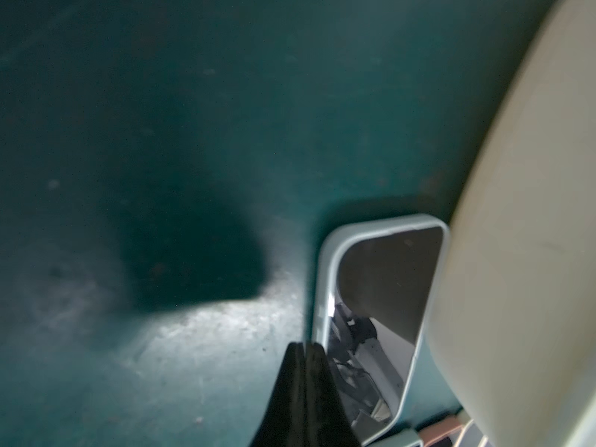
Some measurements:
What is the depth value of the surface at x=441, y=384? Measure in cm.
21.9
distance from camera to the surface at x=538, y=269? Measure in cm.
9.0
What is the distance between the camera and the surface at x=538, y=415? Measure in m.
0.086
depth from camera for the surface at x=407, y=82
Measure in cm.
9.9
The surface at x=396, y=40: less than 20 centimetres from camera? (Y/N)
Y
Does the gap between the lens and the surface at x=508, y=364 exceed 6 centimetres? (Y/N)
Y
